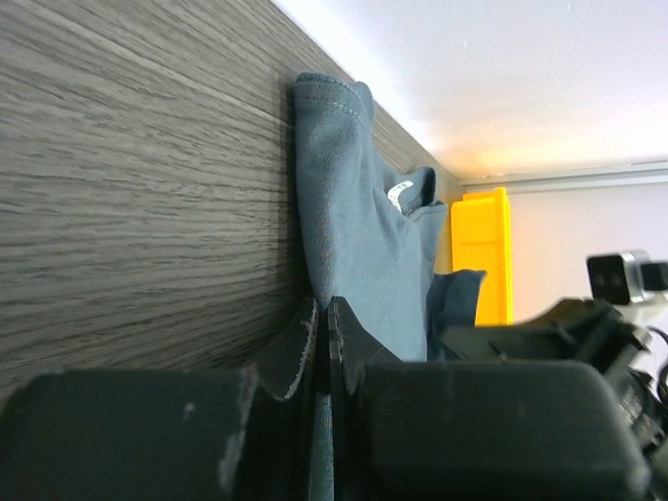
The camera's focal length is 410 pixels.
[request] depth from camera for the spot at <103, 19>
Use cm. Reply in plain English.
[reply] Along the camera's viewing axis, the spot at <103, 19> is 8.0 cm out.
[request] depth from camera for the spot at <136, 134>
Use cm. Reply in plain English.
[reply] Along the camera's viewing axis, the spot at <136, 134> is 8.7 cm out.
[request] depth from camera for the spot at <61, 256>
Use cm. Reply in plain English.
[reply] Along the camera's viewing axis, the spot at <61, 256> is 7.1 cm out.
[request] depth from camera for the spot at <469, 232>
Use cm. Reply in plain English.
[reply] Along the camera's viewing axis, the spot at <469, 232> is 49.4 cm out.
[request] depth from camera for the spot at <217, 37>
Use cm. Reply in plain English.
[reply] Along the camera's viewing axis, the spot at <217, 37> is 11.2 cm out.
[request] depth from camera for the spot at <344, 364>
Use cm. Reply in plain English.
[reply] Along the camera's viewing axis, the spot at <344, 364> is 8.3 cm out.
